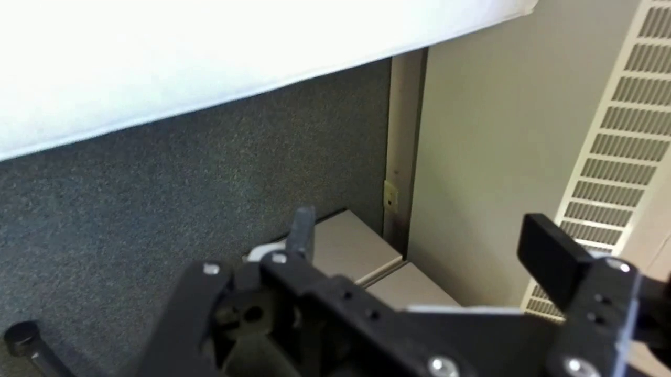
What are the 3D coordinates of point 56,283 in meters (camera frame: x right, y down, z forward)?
(-0.754, 0.252, 1.029)

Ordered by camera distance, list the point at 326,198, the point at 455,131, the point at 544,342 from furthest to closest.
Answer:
the point at 326,198 → the point at 455,131 → the point at 544,342

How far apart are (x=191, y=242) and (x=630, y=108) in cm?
114.6

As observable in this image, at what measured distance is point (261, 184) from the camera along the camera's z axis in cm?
126.9

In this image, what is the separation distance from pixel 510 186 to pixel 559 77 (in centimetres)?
25.4

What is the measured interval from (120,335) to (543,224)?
4.588 ft

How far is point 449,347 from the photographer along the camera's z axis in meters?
0.075

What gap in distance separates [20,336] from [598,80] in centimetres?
143.5

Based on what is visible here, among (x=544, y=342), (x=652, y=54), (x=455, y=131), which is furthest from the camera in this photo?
(x=455, y=131)

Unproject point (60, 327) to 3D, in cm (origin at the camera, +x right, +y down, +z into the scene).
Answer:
(-78.9, 39.5, 109.4)

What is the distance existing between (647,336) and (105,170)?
109.9cm

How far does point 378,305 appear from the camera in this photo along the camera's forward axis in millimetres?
90

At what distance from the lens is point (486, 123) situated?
2.700ft

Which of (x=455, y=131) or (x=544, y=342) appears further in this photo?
(x=455, y=131)

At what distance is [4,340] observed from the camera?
101.4cm

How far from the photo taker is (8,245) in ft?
3.023

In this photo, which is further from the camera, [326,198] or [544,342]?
[326,198]

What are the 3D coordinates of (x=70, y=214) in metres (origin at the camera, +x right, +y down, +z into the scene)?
(-0.676, 0.066, 0.971)

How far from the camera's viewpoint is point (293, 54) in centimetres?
43.9

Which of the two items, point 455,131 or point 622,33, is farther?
point 455,131

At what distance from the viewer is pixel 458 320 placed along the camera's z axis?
94 millimetres

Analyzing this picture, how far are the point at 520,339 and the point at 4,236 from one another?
3.831 ft

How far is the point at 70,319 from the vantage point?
109.9 cm
